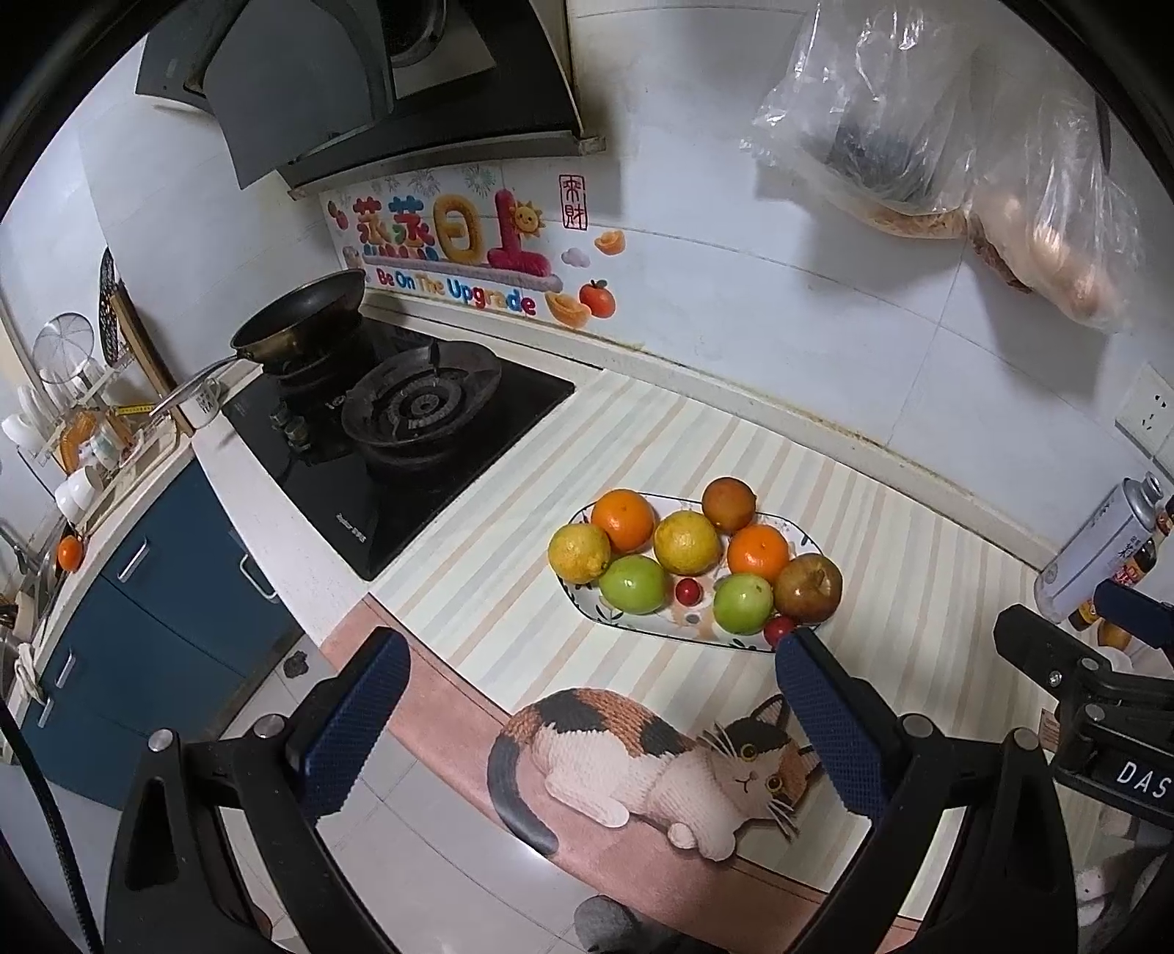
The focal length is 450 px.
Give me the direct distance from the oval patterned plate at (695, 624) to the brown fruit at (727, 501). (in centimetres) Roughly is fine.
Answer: 12
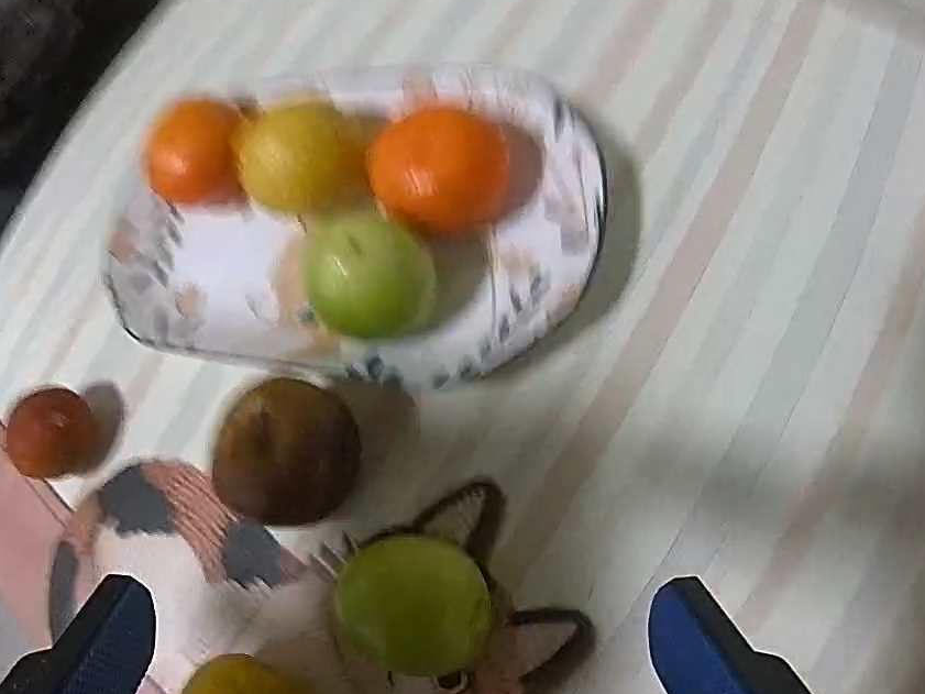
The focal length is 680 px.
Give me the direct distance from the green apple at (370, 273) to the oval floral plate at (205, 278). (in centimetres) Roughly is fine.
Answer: 14
